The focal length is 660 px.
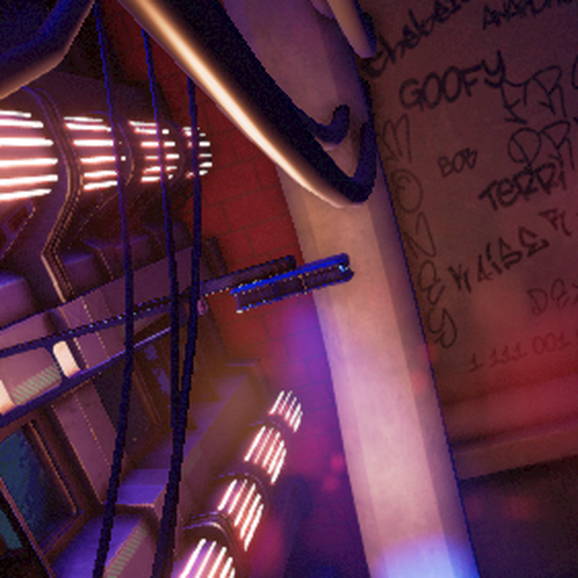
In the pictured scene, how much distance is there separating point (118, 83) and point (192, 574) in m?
7.75

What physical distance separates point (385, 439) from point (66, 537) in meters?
3.46

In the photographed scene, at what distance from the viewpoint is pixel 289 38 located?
7628 mm

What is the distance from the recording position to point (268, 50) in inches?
303

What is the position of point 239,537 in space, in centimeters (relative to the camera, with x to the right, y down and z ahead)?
(-60, 304, 769)

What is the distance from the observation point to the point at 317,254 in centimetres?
792

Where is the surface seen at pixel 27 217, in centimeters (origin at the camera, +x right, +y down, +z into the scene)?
(-237, -57, 674)

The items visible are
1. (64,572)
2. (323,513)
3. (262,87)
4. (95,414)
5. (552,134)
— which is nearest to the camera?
(262,87)

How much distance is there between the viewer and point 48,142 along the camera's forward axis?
6.78 metres

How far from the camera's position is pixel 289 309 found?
12.1 m

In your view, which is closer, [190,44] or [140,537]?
[190,44]

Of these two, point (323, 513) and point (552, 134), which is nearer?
point (552, 134)

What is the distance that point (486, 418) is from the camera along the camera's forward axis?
942 centimetres

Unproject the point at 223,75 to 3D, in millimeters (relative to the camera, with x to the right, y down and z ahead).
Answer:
(-159, -544, 1960)

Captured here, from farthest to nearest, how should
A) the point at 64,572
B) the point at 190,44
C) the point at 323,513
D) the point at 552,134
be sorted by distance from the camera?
the point at 323,513, the point at 552,134, the point at 64,572, the point at 190,44

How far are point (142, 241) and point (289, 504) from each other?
5.23 metres

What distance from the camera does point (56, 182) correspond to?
22.7ft

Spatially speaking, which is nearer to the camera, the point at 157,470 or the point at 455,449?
the point at 157,470

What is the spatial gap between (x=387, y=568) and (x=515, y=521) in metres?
3.89

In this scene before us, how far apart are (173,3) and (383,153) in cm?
788

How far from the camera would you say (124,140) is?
8342mm

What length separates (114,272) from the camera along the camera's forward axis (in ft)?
28.8

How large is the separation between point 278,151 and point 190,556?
591cm
